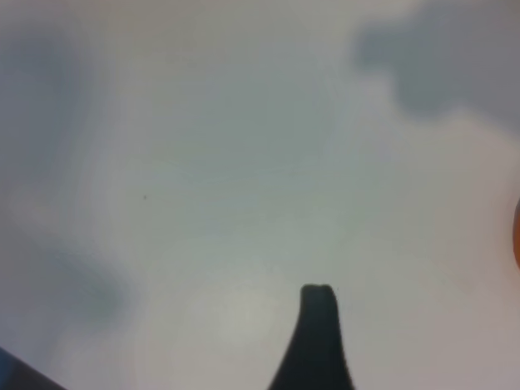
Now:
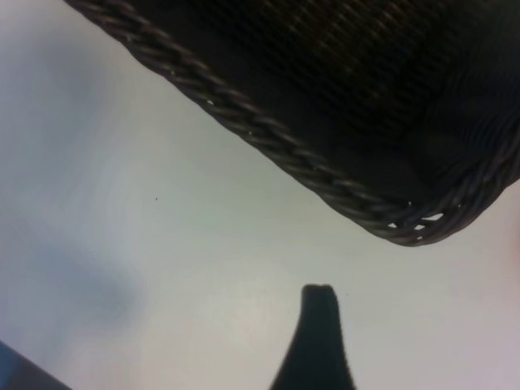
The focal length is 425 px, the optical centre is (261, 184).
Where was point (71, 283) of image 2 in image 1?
[63, 285]
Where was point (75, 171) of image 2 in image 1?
[64, 172]
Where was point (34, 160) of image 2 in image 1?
[22, 161]
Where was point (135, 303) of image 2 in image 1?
[127, 302]
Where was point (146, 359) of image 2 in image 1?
[139, 359]
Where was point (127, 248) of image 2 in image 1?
[119, 248]
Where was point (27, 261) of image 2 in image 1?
[17, 263]
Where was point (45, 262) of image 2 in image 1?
[36, 263]
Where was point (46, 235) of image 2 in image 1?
[36, 237]
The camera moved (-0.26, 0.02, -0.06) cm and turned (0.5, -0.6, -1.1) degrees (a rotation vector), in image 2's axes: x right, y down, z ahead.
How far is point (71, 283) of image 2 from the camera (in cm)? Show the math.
Match in image 1: (63, 285)
Lens distortion: small
With the camera's turn undone = (63, 285) rotated by (-0.5, 0.6, 1.1) degrees = (66, 285)
Shift in x = 66 − 71 = -5 px, too small to triangulate
Depth by eye ≈ 27.2 cm
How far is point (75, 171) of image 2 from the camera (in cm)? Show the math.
Match in image 1: (64, 172)
Lens distortion: small
With the camera's turn undone = (64, 172) rotated by (-0.5, 0.6, 1.1) degrees = (70, 172)
Shift in x = 70 − 75 = -5 px, too small to triangulate
Depth by eye ≈ 26.7 cm
